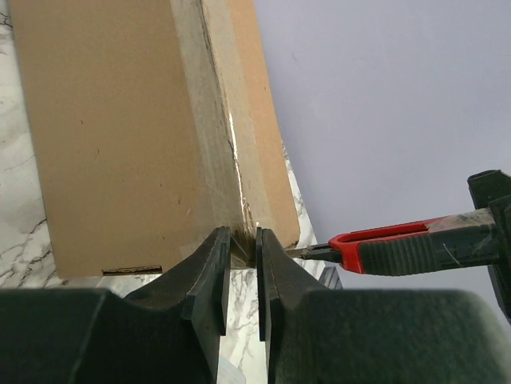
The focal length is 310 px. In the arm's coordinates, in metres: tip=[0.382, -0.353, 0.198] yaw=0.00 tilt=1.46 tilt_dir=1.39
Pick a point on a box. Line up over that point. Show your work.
Box: pixel (156, 135)
Spot straight below the gripper: (244, 235)
Gap right in the image ≈ -0.029 m
Gap up in the image ≈ 0.057 m
Image right, in the arm's axes = (cos(yaw), sin(yaw)) = (cos(0.00), sin(0.00)) = (1.000, 0.000)
Image up, in the arm's axes = (-sin(yaw), cos(yaw)) = (0.000, 1.000)
Move = gap right * image right + gap up * image up = -0.029 * (1.000, 0.000) + 0.057 * (0.000, 1.000) = (-0.029, 0.057) m
Goal = tip + move = (0.382, -0.353) + (-0.029, 0.057) = (0.353, -0.296) m
Length of the move = sqrt((-0.029)^2 + 0.057^2) = 0.064 m
Lined up to begin with (within 0.02 m)? 0.064 >= 0.02, so no
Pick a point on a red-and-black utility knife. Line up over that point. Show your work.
Red-and-black utility knife: pixel (458, 240)
Spot straight below the gripper: (244, 235)
Gap right in the image ≈ 0.026 m
Gap up in the image ≈ -0.011 m
Image right, in the arm's axes = (cos(yaw), sin(yaw)) = (cos(0.00), sin(0.00)) = (1.000, 0.000)
Image up, in the arm's axes = (-sin(yaw), cos(yaw)) = (0.000, 1.000)
Move = gap right * image right + gap up * image up = 0.026 * (1.000, 0.000) + (-0.011) * (0.000, 1.000) = (0.026, -0.011) m
Goal = tip + move = (0.382, -0.353) + (0.026, -0.011) = (0.408, -0.364) m
Length of the move = sqrt(0.026^2 + (-0.011)^2) = 0.028 m
Lined up to begin with (within 0.02 m)? 0.028 >= 0.02, so no
